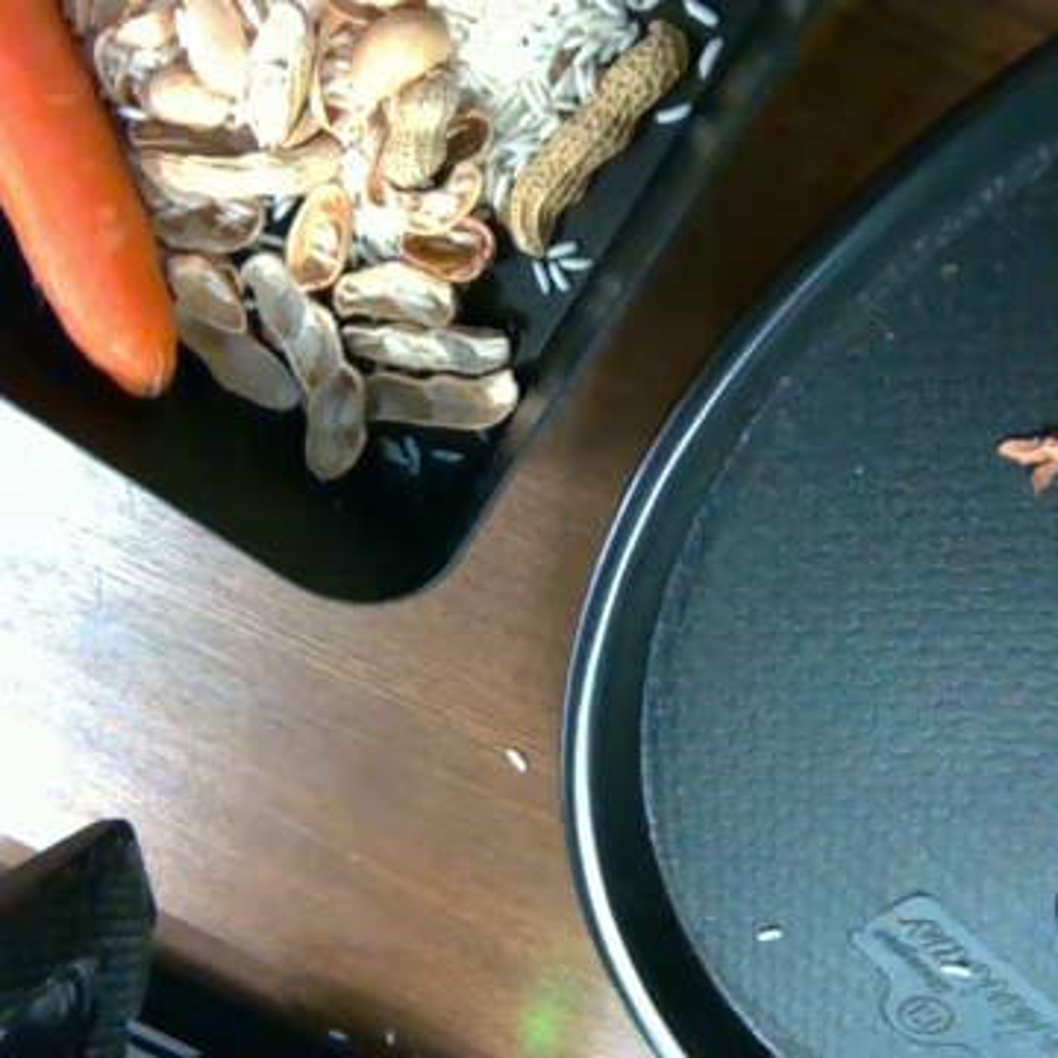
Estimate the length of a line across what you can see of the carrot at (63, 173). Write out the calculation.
Physical size: about 2.4 cm
Endpoints: (2, 207), (116, 144)
Size in pixels = sqrt((116 - 2)^2 + (207 - 144)^2) = 130 px
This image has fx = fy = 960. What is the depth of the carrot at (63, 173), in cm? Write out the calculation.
Distance = focal length * physical size / size in pixels = 960 * 2.4 / 130 = 17.7 cm
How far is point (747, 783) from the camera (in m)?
0.233
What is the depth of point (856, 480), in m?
0.196
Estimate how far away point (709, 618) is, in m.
0.216
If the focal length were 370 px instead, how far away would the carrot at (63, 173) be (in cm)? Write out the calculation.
Distance = focal length * physical size / size in pixels = 370 * 2.4 / 130 = 6.8 cm
